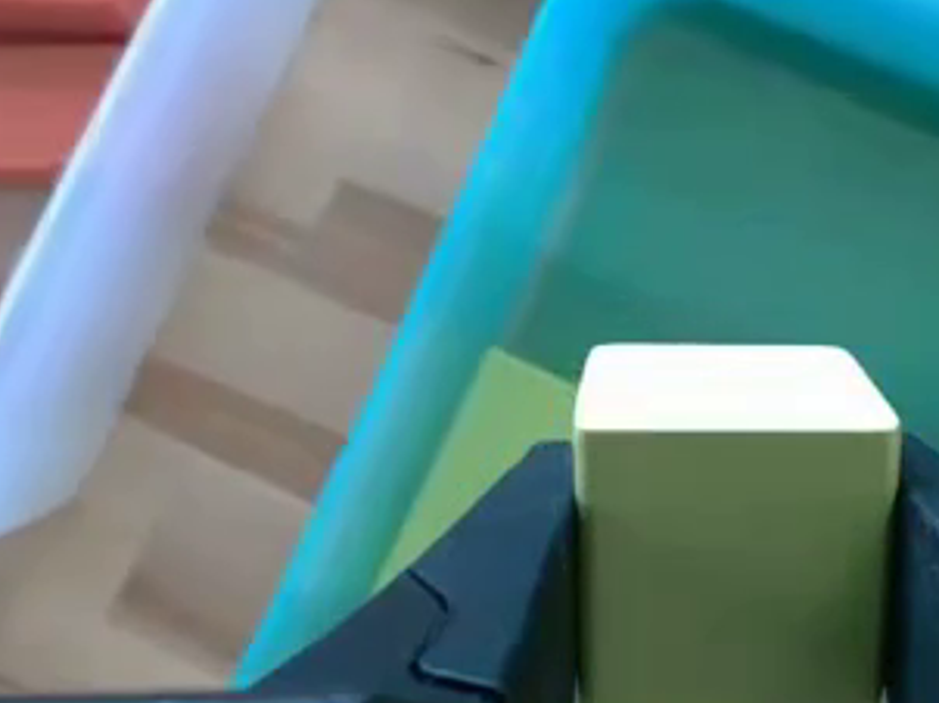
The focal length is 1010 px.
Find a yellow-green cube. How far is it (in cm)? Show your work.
Position in the image: (738, 480)
Edge pixels: (582, 538), (887, 538)
Span in the image = 887 − 582 = 305 px
Physical span ≈ 2.7 cm
Depth = focal length × physical span / span in the image = 1010 × 2.7 / 305 = 8.9 cm
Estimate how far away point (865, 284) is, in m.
0.235
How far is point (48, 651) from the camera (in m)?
0.229
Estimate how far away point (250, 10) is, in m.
0.210
